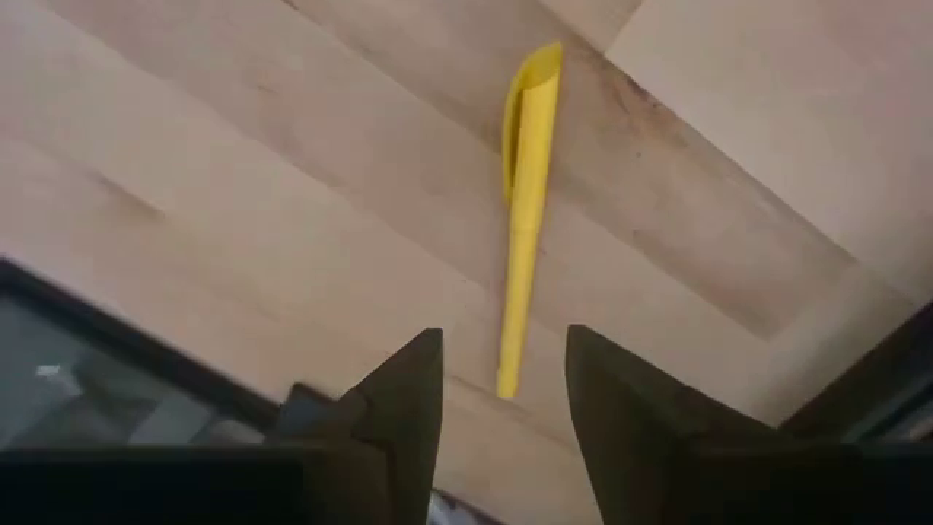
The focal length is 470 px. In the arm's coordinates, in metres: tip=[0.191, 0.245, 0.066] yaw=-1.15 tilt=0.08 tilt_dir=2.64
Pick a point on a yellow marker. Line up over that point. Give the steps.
Yellow marker: pixel (526, 204)
Going straight down, the gripper lands at: (502, 230)
Offset right in the picture ~ 0.008 m
Offset up in the picture ~ 0.013 m
Picture right, in the arm's axes = (cos(yaw), sin(yaw)) = (cos(-1.15), sin(-1.15)) = (0.408, -0.913)
Picture up, in the arm's axes = (-sin(yaw), cos(yaw)) = (0.913, 0.408)
Move = offset right * picture right + offset up * picture up = 0.008 * (0.408, -0.913) + 0.013 * (0.913, 0.408) = (0.015, -0.002) m
Goal = tip + move = (0.191, 0.245) + (0.015, -0.002) = (0.206, 0.243) m
Distance to move = sqrt(0.015**2 + (-0.002)**2) = 0.015 m
Lined up before moving (within 0.02 m)? 0.015 < 0.02, so yes
